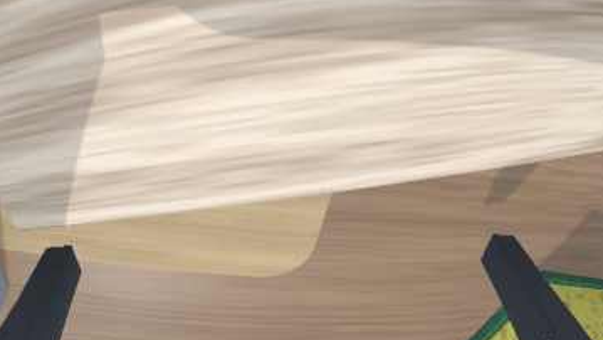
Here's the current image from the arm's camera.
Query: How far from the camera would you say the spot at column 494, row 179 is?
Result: 11.0cm
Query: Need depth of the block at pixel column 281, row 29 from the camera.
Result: 5.1cm
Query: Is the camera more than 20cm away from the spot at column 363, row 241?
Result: no
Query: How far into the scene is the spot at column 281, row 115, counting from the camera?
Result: 5.8cm
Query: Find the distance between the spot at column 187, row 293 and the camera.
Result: 12.0cm
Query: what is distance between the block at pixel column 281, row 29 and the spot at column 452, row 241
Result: 9.5cm
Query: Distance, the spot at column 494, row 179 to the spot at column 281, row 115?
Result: 7.8cm
